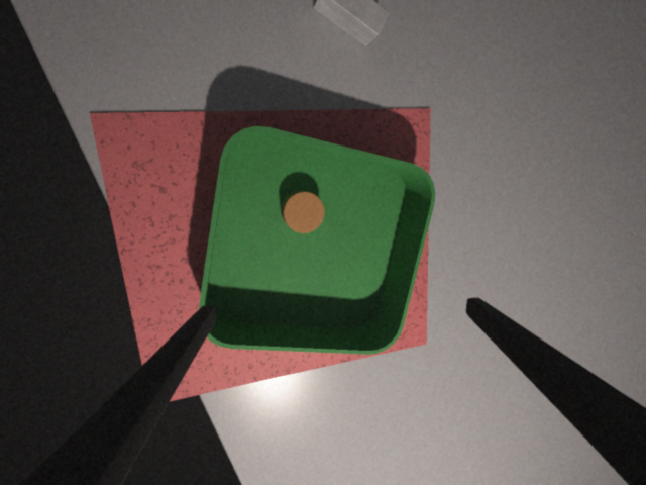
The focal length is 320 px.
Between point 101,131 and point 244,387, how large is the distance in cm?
34.3

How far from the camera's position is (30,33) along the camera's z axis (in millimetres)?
299

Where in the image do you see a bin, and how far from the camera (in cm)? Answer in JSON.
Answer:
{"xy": [323, 268], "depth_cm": 42.1}

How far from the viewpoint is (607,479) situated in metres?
0.715

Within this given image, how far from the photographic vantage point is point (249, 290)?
1.313 feet

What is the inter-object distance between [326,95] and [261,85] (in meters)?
0.075

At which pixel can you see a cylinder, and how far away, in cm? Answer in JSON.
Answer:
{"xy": [302, 211], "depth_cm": 37.4}

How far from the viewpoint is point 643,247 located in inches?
23.21

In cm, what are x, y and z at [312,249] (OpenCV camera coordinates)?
(-1.3, 0.8, 41.1)

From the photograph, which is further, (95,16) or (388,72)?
(388,72)

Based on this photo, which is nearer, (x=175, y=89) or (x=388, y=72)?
(x=175, y=89)

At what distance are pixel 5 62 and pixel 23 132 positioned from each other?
0.198 meters

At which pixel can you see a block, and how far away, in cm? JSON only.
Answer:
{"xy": [354, 17], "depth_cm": 34.0}

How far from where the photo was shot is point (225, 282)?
39.0 cm

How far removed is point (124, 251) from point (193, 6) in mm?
264

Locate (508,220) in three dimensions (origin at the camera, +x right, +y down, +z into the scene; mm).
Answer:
(282, -33, 493)

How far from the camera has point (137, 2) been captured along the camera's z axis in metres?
0.315

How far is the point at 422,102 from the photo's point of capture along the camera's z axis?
41.6cm

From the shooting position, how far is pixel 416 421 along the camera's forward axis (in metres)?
0.527
